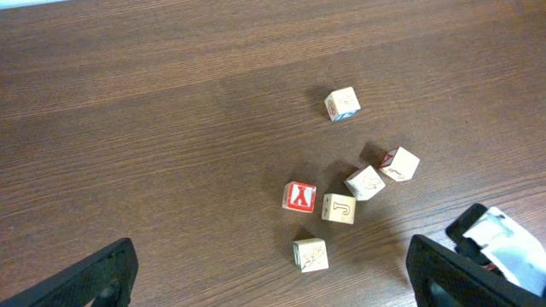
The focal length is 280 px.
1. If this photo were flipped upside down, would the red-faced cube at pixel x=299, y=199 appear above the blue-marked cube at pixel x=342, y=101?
Yes
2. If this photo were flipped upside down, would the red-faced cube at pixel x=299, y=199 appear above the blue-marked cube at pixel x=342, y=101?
Yes
